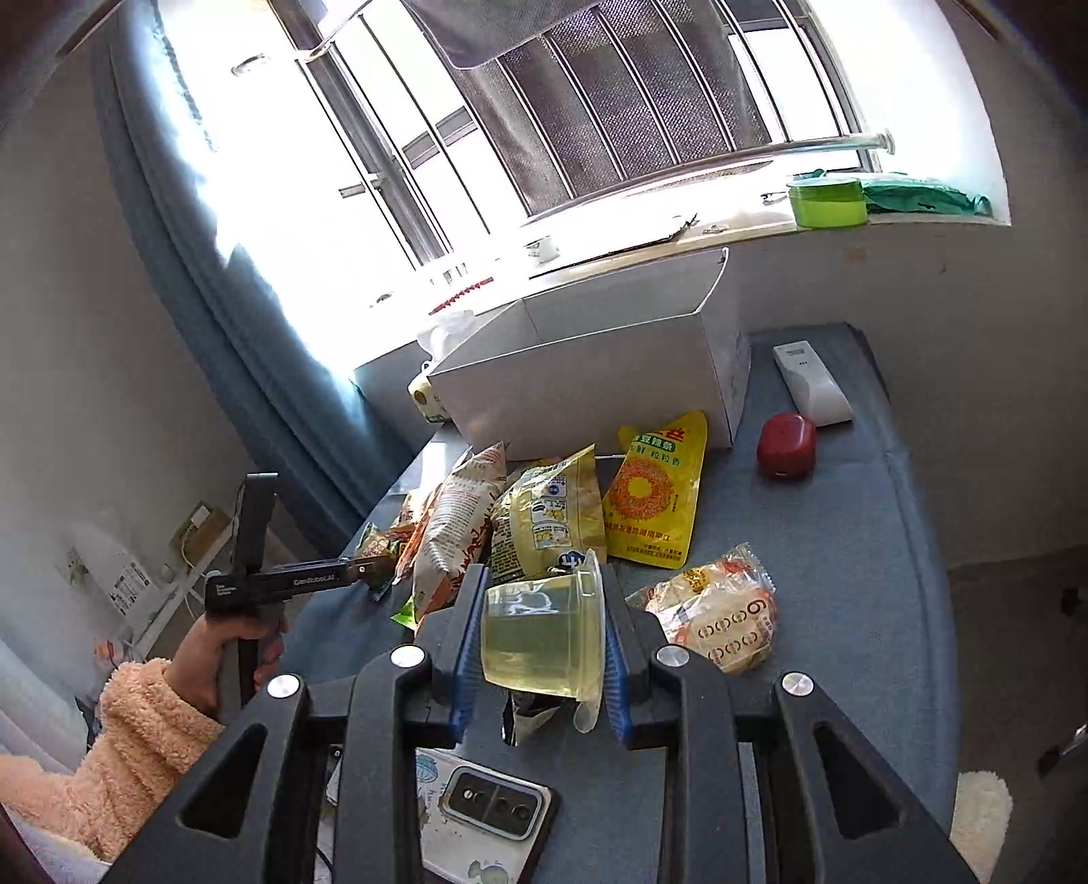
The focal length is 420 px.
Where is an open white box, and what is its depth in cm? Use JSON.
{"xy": [598, 380], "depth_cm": 33.2}
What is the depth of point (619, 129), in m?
0.66
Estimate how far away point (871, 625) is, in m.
0.16
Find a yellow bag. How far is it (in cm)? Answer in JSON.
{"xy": [653, 503], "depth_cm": 28.6}
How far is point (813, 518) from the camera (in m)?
0.23
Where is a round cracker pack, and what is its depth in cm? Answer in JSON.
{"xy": [713, 613], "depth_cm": 20.1}
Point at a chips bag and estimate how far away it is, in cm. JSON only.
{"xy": [544, 517], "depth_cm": 27.2}
